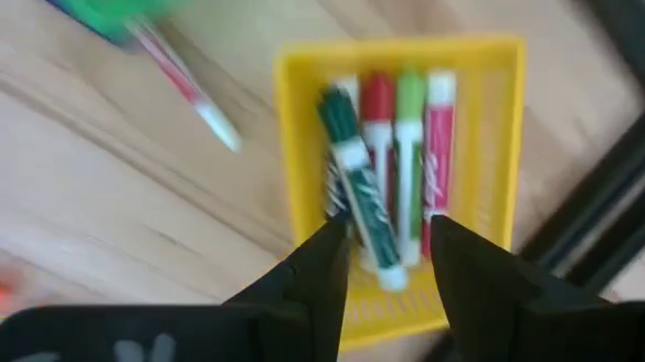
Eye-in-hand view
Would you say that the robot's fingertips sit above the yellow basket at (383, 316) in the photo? yes
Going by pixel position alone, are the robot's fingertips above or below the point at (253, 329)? above
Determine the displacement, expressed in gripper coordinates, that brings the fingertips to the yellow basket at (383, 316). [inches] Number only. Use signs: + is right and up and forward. (0.2, -3.6, 2.4)
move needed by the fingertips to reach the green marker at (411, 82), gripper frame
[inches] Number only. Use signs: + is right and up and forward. (0.8, 1.2, 3.8)
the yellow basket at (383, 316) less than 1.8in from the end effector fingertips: no
